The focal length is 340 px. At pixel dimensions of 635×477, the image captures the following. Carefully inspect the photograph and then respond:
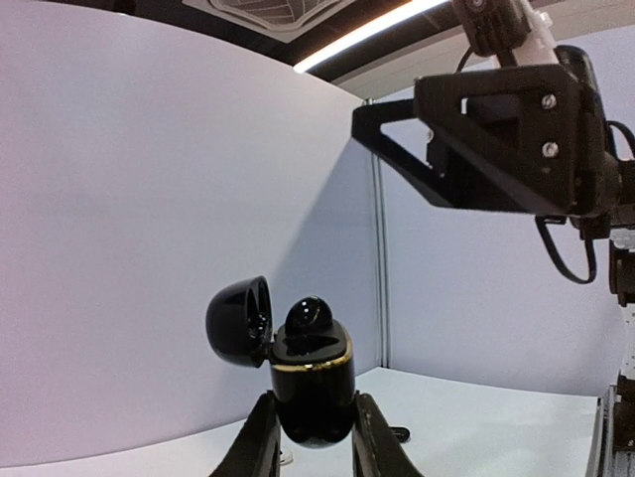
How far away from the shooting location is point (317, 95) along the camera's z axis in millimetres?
985

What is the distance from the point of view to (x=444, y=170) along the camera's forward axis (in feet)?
0.551

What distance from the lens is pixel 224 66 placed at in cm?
75.5

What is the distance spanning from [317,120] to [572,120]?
0.921 meters

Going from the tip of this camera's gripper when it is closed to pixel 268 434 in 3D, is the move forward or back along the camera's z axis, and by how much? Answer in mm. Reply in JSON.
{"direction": "back", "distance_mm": 21}

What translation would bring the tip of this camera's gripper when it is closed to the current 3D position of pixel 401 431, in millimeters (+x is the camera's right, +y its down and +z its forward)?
(176, 348, 503)

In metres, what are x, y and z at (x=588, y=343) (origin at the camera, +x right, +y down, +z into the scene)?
(0.695, 0.274, 0.633)

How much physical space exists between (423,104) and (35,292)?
648 mm

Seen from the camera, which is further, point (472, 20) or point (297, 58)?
point (297, 58)

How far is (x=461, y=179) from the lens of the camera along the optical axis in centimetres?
17.0

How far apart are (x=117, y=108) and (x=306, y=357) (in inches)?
27.26

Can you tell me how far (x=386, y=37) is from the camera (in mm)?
2642

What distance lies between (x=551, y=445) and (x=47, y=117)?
44.49 inches

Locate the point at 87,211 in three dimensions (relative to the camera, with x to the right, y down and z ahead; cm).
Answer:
(-42.2, -4.4, 53.2)

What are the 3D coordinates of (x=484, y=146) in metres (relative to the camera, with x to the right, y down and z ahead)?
(0.062, -0.032, 0.110)

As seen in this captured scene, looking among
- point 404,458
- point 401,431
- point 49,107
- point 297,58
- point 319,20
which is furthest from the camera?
point 297,58

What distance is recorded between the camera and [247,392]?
29.10 inches

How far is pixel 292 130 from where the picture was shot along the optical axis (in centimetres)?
90.0

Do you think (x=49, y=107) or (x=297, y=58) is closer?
(x=49, y=107)

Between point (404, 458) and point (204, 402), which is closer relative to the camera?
point (404, 458)

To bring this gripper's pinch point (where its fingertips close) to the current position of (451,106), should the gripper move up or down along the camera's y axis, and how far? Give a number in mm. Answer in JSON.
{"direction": "up", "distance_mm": 98}

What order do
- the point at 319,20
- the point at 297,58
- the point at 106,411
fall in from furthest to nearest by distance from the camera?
1. the point at 297,58
2. the point at 319,20
3. the point at 106,411

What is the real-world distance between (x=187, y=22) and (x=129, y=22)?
2.056 metres

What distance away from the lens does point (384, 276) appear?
1.118 metres

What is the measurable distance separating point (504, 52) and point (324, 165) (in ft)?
2.763

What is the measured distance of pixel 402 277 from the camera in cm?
107.5

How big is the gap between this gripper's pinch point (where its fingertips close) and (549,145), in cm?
13.2
